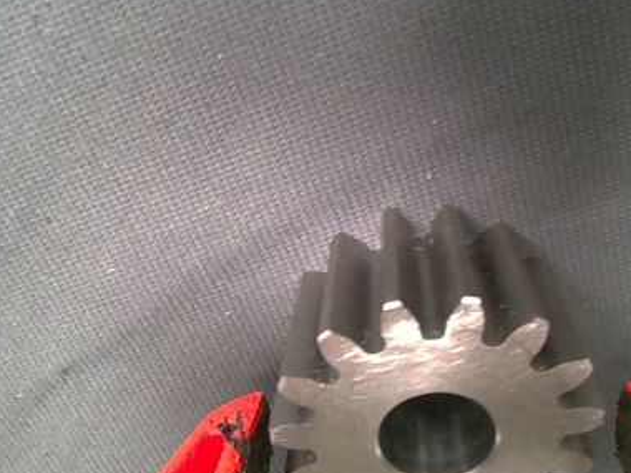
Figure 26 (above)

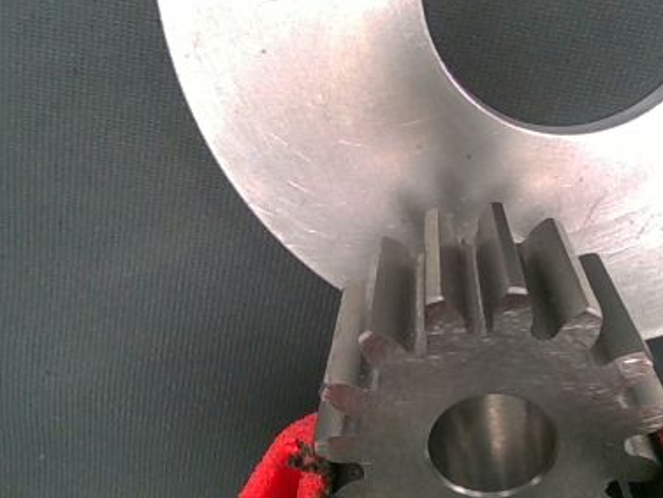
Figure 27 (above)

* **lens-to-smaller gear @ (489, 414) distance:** 9 cm
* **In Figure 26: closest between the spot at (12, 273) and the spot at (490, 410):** the spot at (490, 410)
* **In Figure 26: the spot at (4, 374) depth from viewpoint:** 11 cm
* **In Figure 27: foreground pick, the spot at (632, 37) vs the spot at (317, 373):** the spot at (632, 37)
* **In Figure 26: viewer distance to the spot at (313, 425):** 8 cm
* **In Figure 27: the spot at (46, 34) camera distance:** 12 cm
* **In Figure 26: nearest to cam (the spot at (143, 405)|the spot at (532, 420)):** the spot at (532, 420)
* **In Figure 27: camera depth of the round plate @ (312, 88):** 11 cm
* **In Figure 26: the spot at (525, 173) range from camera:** 9 cm
